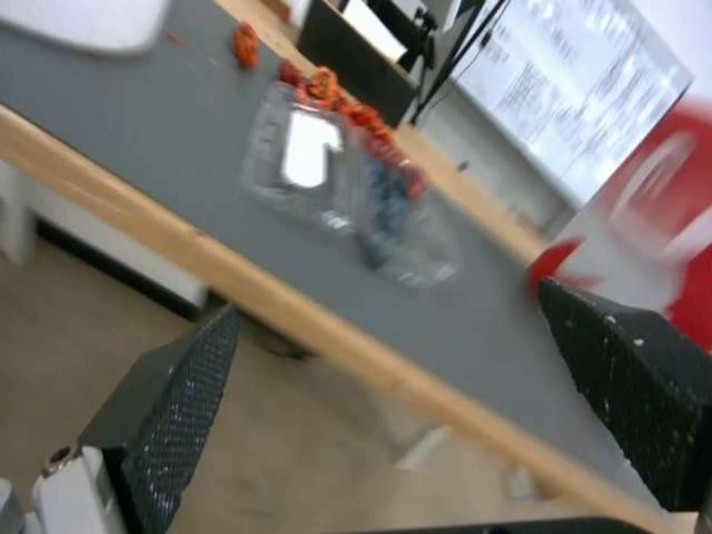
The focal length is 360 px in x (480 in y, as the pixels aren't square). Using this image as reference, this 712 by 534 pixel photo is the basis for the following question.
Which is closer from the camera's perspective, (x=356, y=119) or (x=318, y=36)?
(x=356, y=119)

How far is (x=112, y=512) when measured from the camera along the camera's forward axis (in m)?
0.065

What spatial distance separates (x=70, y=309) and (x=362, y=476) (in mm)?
924

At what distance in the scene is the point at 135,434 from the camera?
70 millimetres

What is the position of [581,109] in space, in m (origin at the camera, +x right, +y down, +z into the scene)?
(1.667, -0.886, 2.628)

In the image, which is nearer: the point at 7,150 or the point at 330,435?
the point at 7,150

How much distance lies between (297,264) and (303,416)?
38.66 inches

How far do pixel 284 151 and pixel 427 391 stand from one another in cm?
21.9

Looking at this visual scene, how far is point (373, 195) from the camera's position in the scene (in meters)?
0.405

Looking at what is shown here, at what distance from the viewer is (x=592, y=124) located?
105.44 inches

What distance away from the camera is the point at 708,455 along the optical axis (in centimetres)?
6.6

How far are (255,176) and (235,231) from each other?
0.068 metres

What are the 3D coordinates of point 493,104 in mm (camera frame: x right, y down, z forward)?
(1005, -900, 2611)

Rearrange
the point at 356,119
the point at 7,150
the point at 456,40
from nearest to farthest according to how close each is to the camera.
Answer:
the point at 7,150 < the point at 356,119 < the point at 456,40

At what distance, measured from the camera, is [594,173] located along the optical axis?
2.864m

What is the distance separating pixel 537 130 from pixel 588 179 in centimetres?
59.7

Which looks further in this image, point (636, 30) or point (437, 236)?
point (636, 30)

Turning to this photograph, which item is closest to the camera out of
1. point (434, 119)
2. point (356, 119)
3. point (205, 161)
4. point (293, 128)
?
point (205, 161)

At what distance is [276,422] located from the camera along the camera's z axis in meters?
1.106

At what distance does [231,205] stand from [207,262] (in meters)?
0.042

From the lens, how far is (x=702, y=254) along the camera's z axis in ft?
1.385

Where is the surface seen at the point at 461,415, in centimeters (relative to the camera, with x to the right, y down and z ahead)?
(8.6, 8.9, 29.2)

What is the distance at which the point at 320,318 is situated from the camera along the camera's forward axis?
256mm
